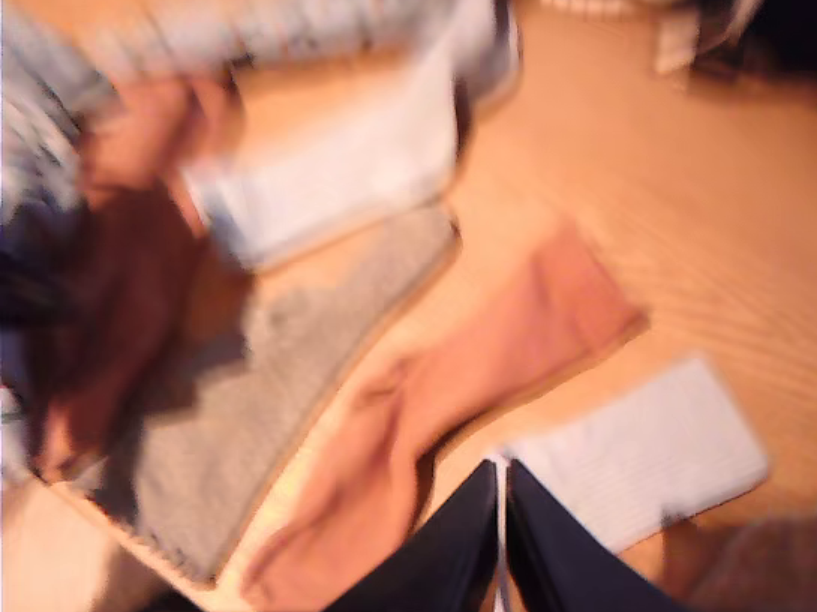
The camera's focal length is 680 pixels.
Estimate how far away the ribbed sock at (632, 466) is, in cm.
34.3
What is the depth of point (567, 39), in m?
0.449
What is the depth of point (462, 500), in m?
0.110
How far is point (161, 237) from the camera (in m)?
0.395
